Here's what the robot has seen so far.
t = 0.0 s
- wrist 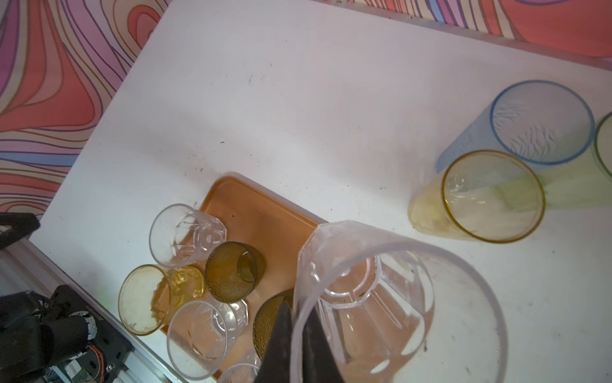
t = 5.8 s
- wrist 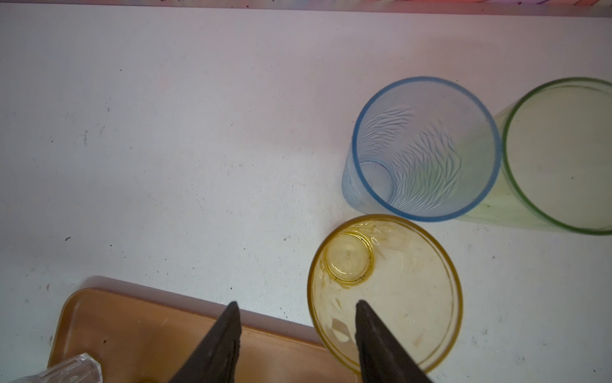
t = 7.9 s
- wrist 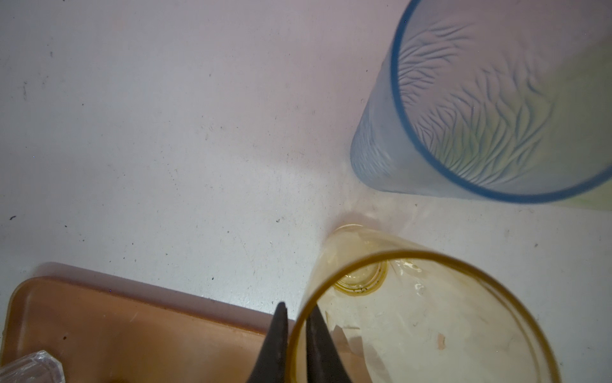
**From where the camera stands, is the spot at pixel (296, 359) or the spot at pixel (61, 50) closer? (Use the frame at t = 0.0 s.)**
The spot at pixel (296, 359)

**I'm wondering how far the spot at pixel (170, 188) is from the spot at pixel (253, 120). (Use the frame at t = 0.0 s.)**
Approx. 209 mm

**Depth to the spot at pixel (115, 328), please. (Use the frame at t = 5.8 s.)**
Approx. 272 mm

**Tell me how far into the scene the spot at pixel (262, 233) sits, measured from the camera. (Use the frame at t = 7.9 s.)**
Approx. 214 mm

